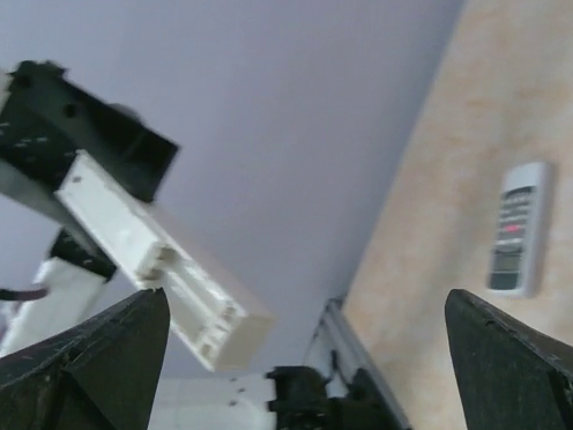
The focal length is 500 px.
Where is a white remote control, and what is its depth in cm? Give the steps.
Location: (526, 193)
Endpoints: (511, 296), (530, 164)
Apparent span = sqrt((530 - 511)**2 + (296 - 164)**2) = 133 px
True span ~ 13.2 cm
Distance from the camera = focal length * true span / apparent span = 500 * 13.2 / 133 = 49.6 cm
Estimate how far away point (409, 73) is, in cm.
82.8
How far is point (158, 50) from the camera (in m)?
0.732
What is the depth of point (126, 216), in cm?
23.7
